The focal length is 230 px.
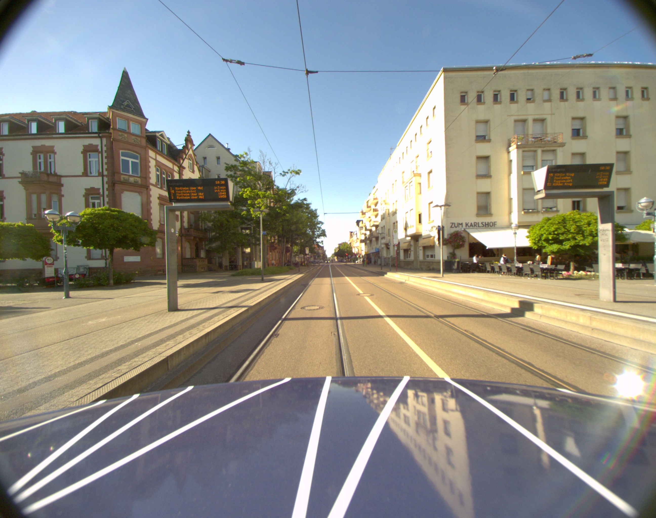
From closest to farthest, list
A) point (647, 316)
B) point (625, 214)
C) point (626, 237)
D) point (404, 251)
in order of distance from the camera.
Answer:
point (647, 316)
point (626, 237)
point (625, 214)
point (404, 251)

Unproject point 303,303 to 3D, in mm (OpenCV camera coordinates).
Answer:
(-987, 1631, 8953)

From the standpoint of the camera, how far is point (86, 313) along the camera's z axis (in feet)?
25.0

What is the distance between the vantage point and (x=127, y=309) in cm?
780

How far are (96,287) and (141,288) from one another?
149 inches

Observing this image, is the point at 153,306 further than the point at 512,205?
No

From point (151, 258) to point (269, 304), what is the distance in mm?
22608

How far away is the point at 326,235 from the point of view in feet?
190

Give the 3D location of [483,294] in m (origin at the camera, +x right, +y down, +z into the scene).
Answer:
(5.28, 1.14, 7.92)

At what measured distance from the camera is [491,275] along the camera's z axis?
1789cm

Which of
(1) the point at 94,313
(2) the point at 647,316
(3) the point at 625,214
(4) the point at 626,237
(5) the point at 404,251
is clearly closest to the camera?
(2) the point at 647,316

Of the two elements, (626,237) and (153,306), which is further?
(626,237)

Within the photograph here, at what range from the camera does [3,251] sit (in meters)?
14.5

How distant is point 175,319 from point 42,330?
303 centimetres

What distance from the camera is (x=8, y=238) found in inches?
586

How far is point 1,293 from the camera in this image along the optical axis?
46.5 feet

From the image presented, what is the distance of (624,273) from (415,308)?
14047mm

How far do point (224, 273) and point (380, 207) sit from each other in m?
33.6

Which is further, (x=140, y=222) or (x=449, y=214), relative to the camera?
(x=449, y=214)

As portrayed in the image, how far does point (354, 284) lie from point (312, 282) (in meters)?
3.44

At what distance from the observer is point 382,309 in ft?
24.2

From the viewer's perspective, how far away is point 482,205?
835 inches

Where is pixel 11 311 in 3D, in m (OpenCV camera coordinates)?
(-11.33, 1.80, 8.21)
